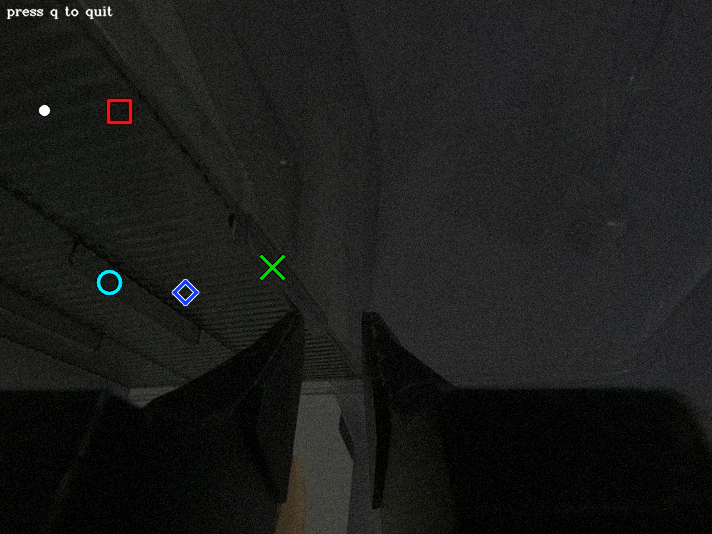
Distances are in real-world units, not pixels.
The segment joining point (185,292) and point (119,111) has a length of 0.075m.
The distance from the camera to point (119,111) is 0.087m.
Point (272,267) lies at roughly 0.130m from the camera.
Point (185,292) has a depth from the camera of 0.150m.
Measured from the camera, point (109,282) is 0.144m away.
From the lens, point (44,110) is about 0.087m away.
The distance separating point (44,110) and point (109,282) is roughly 0.070m.
